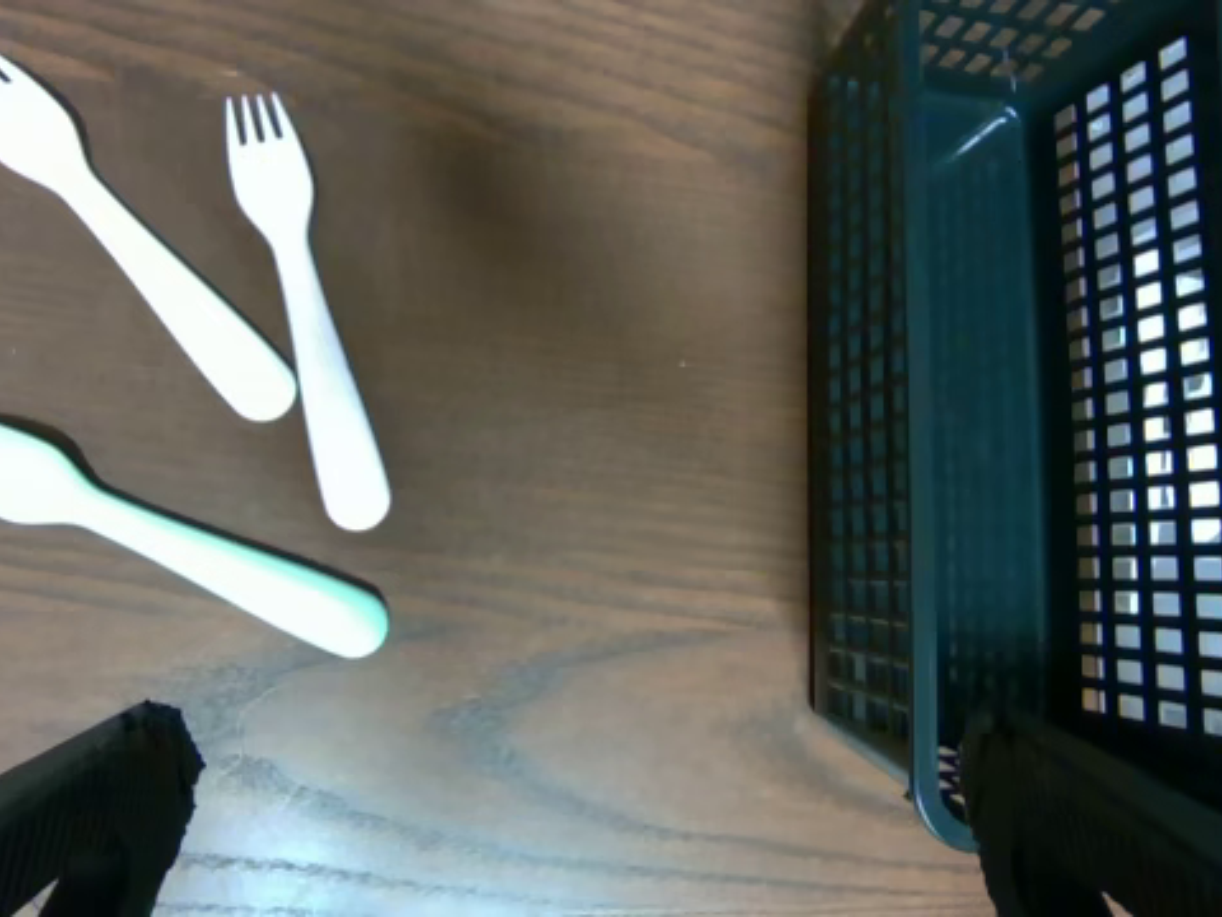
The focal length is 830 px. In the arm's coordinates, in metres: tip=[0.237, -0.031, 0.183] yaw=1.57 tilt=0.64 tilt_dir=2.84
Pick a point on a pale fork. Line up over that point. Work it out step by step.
Pale fork: at (271, 174)
Going straight down, the gripper lands at: (441, 645)
Gap right in the image: about -0.065 m
Gap up in the image: about 0.160 m
Image right, in the arm's axes = (cos(yaw), sin(yaw)) = (cos(1.57), sin(1.57)) = (0.001, 1.000)
Image up, in the arm's axes = (-sin(yaw), cos(yaw)) = (-1.000, 0.001)
Move = gap right * image right + gap up * image up = -0.065 * (0.001, 1.000) + 0.160 * (-1.000, 0.001) = (-0.160, -0.065) m
Goal = tip + move = (0.237, -0.031) + (-0.160, -0.065) = (0.077, -0.096) m
Length of the move = sqrt((-0.160)^2 + (-0.065)^2) = 0.173 m
Lined up before the move (within 0.02 m)? 0.173 >= 0.02, so no
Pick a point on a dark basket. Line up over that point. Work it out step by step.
Dark basket: at (1047, 543)
Going straight down, the gripper lands at: (441, 645)
Gap right in the image: about 0.236 m
Gap up in the image: about 0.039 m
Image right, in the arm's axes = (cos(yaw), sin(yaw)) = (cos(1.57), sin(1.57)) = (0.001, 1.000)
Image up, in the arm's axes = (-sin(yaw), cos(yaw)) = (-1.000, 0.001)
Move = gap right * image right + gap up * image up = 0.236 * (0.001, 1.000) + 0.039 * (-1.000, 0.001) = (-0.039, 0.236) m
Goal = tip + move = (0.237, -0.031) + (-0.039, 0.236) = (0.198, 0.205) m
Length of the move = sqrt((-0.039)^2 + 0.236^2) = 0.239 m
Lined up before the move (within 0.02 m)? 0.239 >= 0.02, so no
